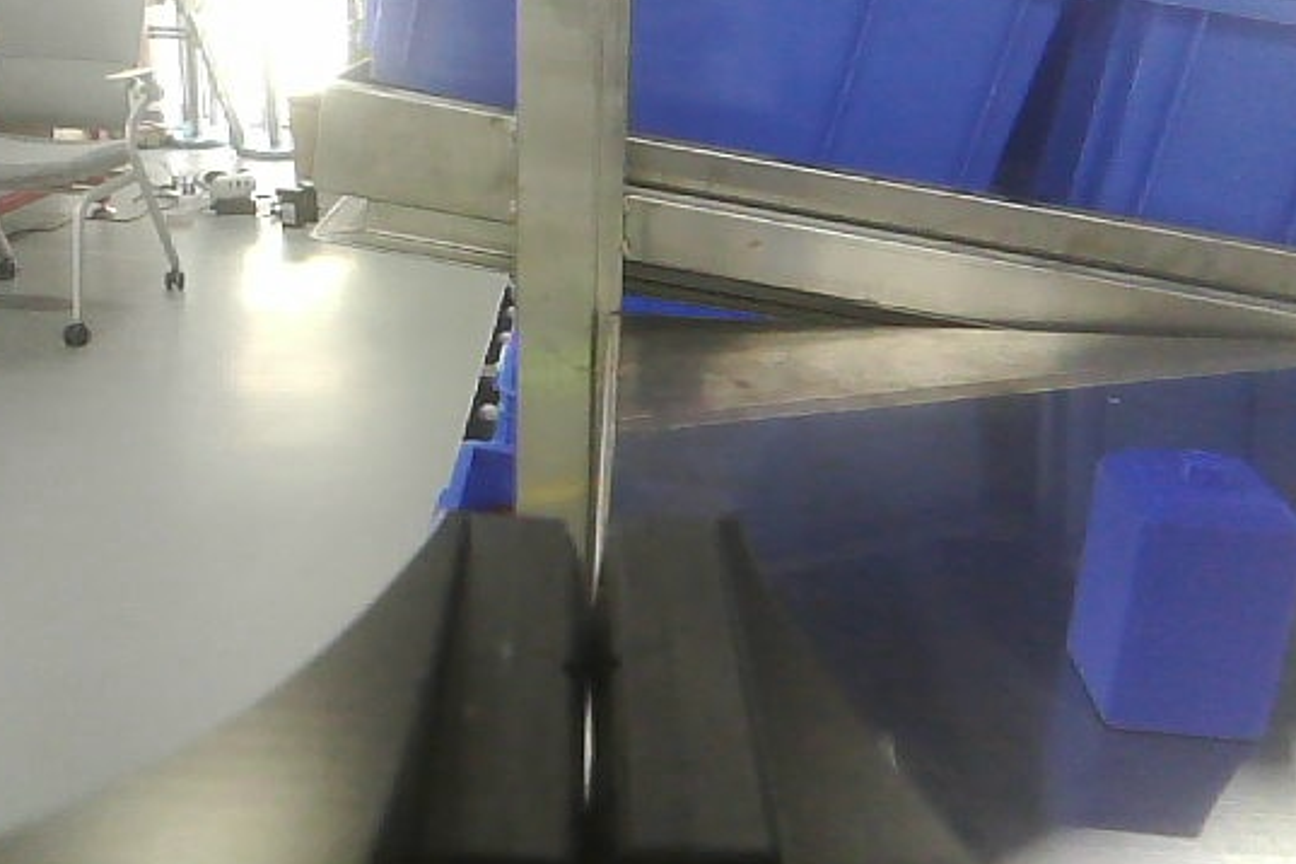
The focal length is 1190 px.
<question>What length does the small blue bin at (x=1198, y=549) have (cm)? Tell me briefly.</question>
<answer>The estimate for the length of the small blue bin at (x=1198, y=549) is 8.1cm.</answer>
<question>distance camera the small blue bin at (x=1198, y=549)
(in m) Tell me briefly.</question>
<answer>Along the camera's viewing axis, the small blue bin at (x=1198, y=549) is 0.334m out.</answer>
